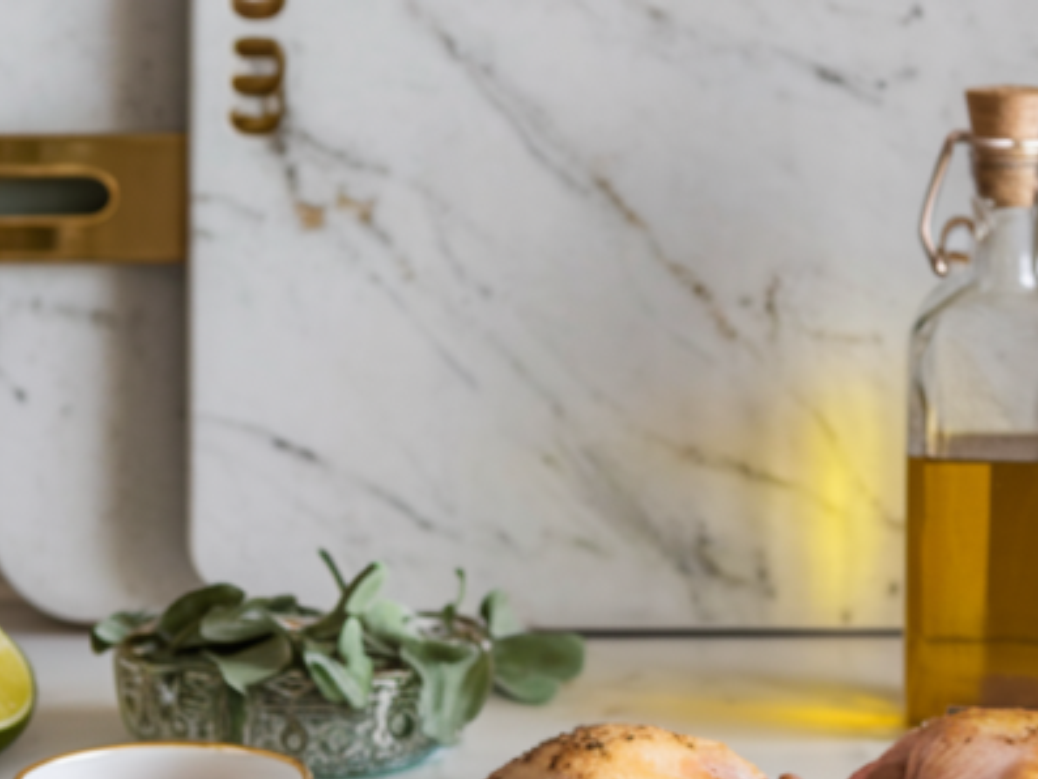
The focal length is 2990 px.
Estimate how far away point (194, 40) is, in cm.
135.8
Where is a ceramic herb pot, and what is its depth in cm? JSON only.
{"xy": [275, 712], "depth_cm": 114.7}
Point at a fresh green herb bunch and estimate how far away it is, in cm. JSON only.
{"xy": [359, 646], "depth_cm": 114.3}
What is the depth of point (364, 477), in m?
1.40
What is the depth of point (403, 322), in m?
1.39
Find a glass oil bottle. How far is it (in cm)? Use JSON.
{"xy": [1000, 443], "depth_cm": 121.9}
